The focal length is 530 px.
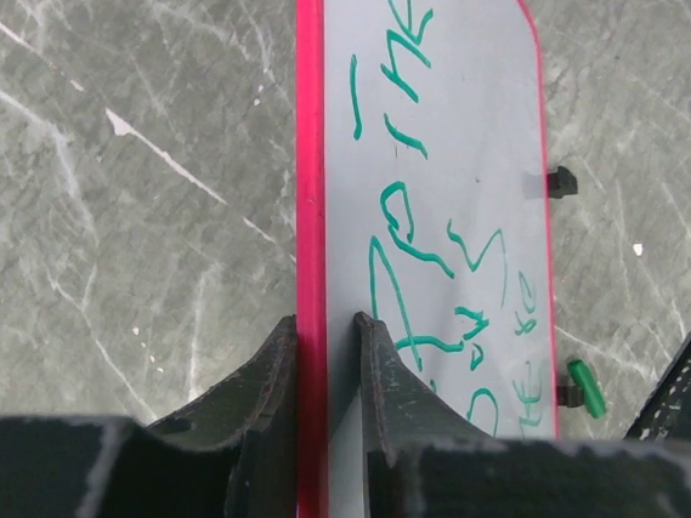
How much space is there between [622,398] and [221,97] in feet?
1.19

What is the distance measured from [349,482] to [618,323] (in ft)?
1.08

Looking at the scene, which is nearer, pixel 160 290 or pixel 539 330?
pixel 539 330

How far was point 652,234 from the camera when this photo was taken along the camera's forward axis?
39.8 cm

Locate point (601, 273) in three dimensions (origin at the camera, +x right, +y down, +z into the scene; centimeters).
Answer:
(19.3, 1.1, 38.9)

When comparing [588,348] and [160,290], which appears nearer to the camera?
[160,290]

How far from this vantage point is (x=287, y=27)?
375 mm

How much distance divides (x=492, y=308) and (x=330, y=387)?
138 millimetres

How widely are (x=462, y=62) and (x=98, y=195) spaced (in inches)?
9.64

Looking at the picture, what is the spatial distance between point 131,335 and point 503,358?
0.757ft

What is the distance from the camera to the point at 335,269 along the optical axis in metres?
0.14

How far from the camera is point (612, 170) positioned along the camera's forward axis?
399mm

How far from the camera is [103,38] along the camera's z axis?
35.7cm

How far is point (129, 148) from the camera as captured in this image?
13.82 inches

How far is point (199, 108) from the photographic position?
361mm

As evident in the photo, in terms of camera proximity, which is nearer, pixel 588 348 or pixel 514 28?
pixel 514 28

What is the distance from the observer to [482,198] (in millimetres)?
243

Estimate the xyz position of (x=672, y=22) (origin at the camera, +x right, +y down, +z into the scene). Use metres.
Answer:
(0.268, -0.194, 0.421)

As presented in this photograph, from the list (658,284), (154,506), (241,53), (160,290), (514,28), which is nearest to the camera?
(154,506)

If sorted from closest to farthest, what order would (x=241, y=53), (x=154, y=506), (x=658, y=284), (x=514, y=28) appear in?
(x=154, y=506)
(x=514, y=28)
(x=241, y=53)
(x=658, y=284)

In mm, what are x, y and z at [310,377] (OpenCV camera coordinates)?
(-8, 28, 125)

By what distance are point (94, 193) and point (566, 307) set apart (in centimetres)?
33.8

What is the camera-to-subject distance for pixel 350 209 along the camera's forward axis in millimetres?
146
